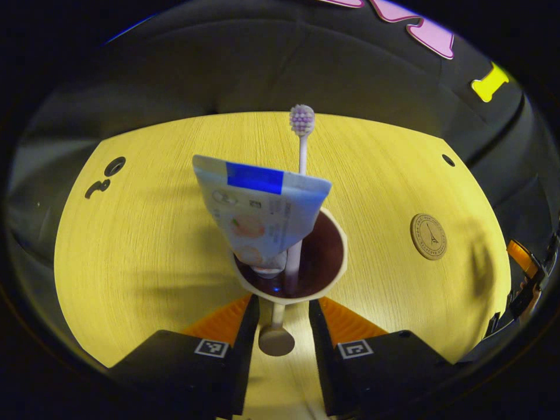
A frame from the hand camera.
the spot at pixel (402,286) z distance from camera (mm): 194
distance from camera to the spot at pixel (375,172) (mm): 294
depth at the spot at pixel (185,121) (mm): 318
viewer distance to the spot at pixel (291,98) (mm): 296
